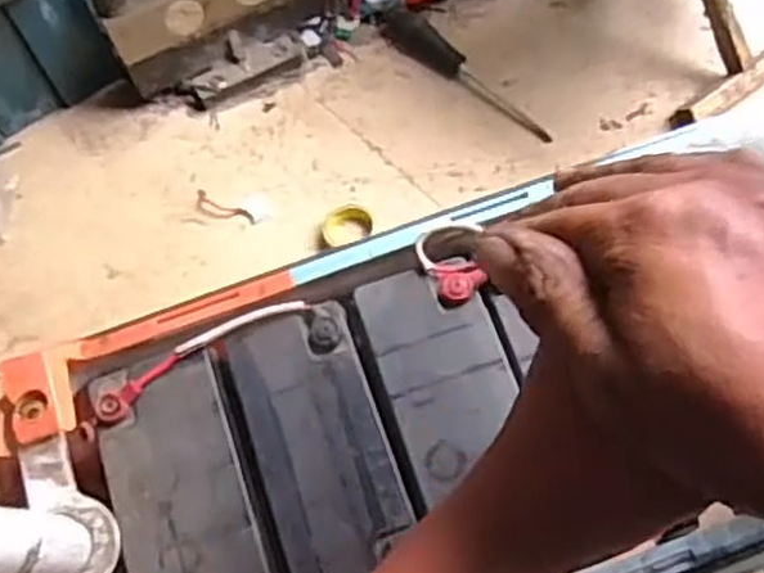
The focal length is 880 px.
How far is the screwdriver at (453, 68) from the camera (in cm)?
97.3
